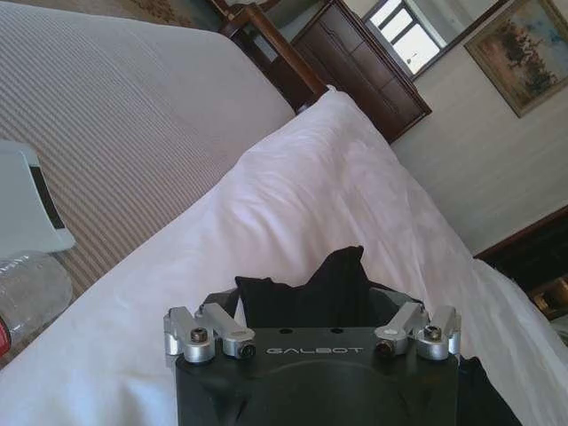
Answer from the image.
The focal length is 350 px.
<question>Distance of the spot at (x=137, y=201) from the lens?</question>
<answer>about 48.4 centimeters</answer>
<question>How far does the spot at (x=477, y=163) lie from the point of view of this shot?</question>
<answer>about 321.6 centimeters</answer>
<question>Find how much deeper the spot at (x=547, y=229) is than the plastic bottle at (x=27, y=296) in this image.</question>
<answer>about 289.5 centimeters</answer>
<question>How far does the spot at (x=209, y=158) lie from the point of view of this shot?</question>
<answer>about 69.8 centimeters</answer>
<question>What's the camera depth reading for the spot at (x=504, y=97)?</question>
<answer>about 295.2 centimeters</answer>
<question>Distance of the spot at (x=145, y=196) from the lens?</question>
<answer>about 50.4 centimeters</answer>
